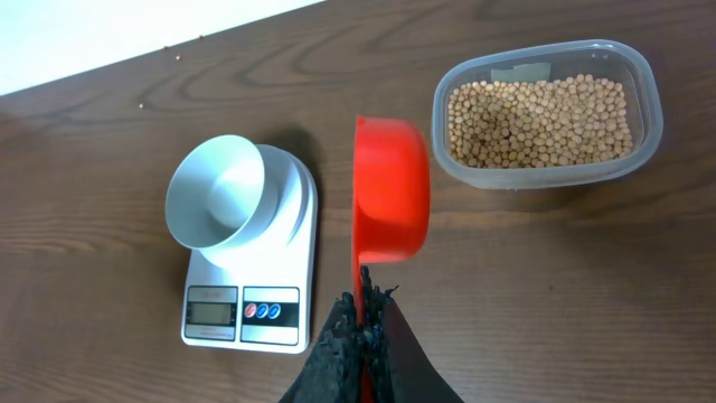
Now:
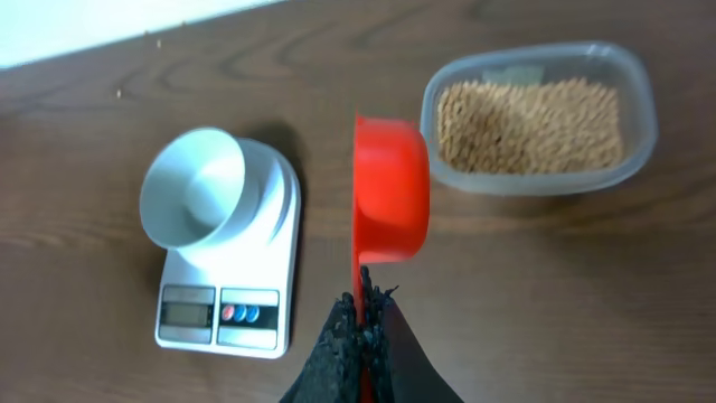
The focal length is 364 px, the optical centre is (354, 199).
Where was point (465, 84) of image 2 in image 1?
[475, 82]
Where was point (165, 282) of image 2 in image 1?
[189, 283]
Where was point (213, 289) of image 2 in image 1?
[235, 288]
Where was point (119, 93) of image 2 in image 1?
[141, 106]
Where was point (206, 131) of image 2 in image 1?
[225, 138]
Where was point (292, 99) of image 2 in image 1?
[307, 104]
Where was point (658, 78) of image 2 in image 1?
[667, 71]
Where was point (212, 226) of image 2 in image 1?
[233, 228]
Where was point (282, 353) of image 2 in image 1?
[304, 348]
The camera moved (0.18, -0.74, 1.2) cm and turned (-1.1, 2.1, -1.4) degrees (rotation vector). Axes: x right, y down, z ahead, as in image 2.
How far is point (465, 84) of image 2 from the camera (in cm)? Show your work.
Match in image 1: (475, 82)
Lens distortion: small
With the camera's turn undone = (475, 82) rotated by (1.1, -2.1, 1.4) degrees = (464, 78)
Disparity in y = 78 - 84 = -6 px, too small to triangulate
Depth by eye ≈ 31.8 cm
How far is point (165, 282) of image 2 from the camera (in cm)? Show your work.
Match in image 1: (189, 283)
Lens distortion: small
With the camera's turn undone = (189, 283) rotated by (1.1, -2.1, 1.4) degrees = (171, 273)
Disparity in y = 273 - 282 = -9 px, too small to triangulate
Depth by eye ≈ 38.8 cm
